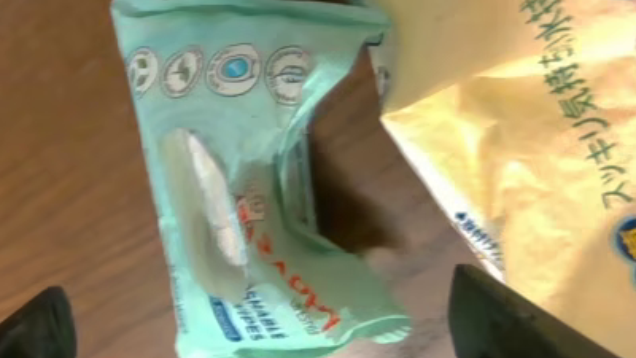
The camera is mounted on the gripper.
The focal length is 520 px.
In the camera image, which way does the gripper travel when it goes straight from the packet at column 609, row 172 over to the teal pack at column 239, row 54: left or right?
Left
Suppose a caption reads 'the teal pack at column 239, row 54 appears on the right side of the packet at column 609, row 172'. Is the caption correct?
No
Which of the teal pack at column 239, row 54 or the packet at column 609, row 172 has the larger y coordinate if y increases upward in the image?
The teal pack
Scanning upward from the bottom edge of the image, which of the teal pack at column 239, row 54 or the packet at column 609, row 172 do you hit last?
The teal pack
